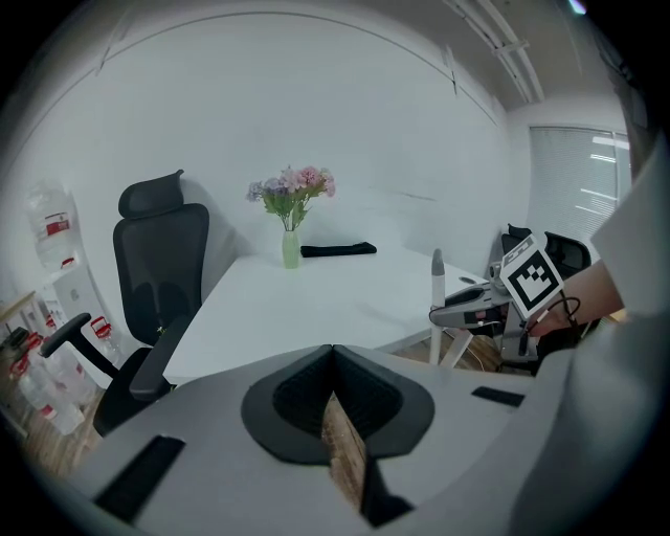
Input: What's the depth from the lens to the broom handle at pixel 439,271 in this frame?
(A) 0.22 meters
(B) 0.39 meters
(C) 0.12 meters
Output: (A) 0.22 meters
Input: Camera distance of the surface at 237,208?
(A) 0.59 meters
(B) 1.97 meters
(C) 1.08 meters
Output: (A) 0.59 meters
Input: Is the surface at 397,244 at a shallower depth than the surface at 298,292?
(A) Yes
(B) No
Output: (B) No
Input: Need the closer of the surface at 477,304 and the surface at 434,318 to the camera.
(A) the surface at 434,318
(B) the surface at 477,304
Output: (B) the surface at 477,304
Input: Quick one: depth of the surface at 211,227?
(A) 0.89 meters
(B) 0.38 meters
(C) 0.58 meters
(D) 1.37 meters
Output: (C) 0.58 meters
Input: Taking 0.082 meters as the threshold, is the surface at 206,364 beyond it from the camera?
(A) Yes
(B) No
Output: (A) Yes
